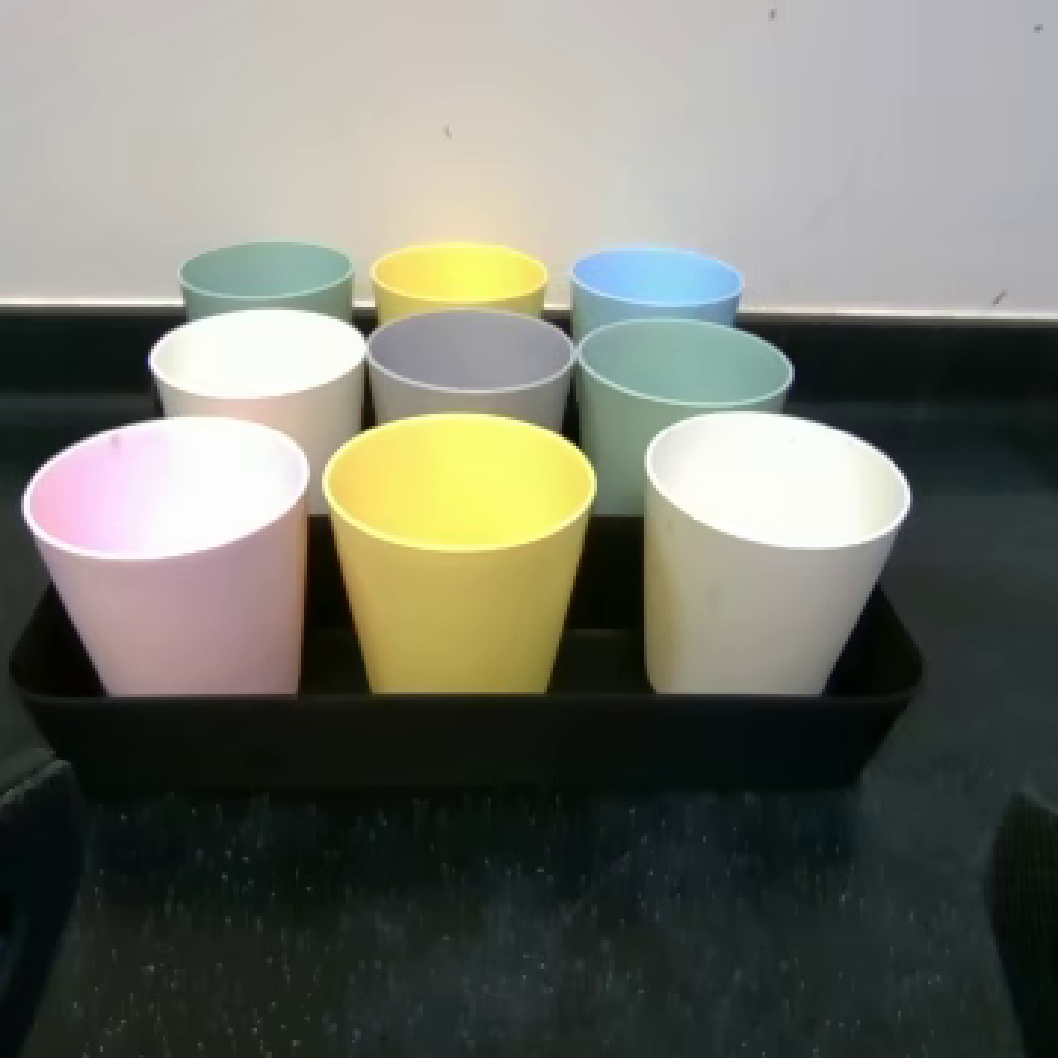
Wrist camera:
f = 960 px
**Using only one horizontal arrow key, which one, left or right, walks a crosshair from the pink cup @ (166, 512) onto the yellow cup @ (462, 489)?**
right

**Suppose you trimmed away the left half of the picture. Would most of the pink cup @ (166, 512) remain?**
no

